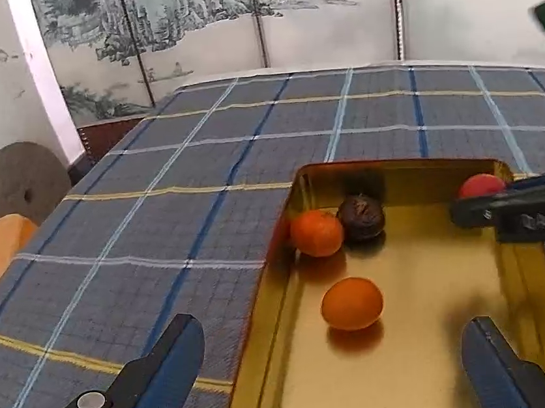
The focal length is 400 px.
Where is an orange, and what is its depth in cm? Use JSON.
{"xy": [353, 304], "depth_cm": 23.9}
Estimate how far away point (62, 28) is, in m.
1.20
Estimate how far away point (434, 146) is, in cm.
42.8
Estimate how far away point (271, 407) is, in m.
0.22
